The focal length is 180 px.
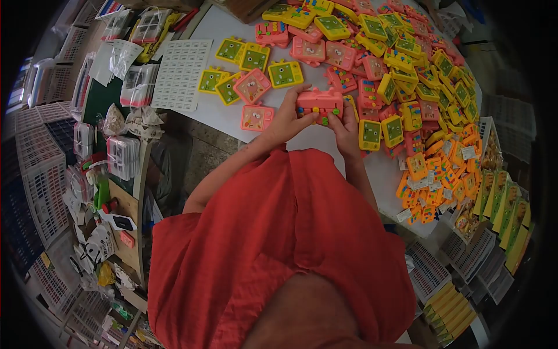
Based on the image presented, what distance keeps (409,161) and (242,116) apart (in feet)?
2.17

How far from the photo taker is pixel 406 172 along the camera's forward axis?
0.59m

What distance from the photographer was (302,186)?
255 mm

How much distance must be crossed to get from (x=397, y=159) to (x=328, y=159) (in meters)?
0.49

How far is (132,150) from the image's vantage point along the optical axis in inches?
22.13

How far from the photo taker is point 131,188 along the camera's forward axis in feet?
2.22

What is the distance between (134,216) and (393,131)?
3.991ft

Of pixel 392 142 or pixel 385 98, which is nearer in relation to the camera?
pixel 385 98

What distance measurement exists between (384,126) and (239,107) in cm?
50.0

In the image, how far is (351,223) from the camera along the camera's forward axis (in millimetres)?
222

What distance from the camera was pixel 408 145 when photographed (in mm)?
531

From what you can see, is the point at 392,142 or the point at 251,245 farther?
the point at 392,142

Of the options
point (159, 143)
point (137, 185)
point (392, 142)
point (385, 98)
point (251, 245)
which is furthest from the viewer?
point (159, 143)

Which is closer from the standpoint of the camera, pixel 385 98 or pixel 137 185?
pixel 385 98

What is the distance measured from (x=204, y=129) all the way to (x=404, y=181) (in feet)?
4.29

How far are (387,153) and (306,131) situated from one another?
0.34 metres

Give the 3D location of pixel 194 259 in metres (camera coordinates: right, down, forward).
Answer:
(-0.090, 0.091, 0.181)

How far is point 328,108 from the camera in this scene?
13.21 inches

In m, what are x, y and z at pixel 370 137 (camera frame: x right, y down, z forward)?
(0.338, -0.149, 0.528)

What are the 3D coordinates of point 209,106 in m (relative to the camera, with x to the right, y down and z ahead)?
(-0.217, -0.262, 0.563)

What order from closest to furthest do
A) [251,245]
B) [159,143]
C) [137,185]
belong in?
[251,245] → [137,185] → [159,143]

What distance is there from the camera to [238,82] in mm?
470

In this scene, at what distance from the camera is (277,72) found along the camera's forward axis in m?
0.50
